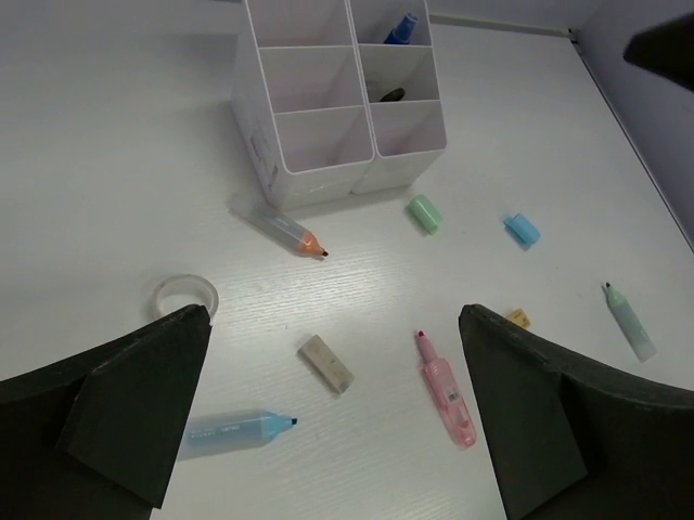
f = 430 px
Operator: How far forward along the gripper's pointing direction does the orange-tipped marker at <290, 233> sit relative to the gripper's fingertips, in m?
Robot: 0.200 m
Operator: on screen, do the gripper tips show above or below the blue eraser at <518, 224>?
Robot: Below
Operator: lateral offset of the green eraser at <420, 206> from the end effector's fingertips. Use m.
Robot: 0.085 m right
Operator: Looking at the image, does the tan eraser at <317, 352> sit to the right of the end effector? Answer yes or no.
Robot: No
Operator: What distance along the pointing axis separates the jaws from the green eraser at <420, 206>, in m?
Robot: 0.269 m
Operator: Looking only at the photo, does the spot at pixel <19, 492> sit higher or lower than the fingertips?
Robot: Lower
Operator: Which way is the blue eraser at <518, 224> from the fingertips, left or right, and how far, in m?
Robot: 0.216 m right
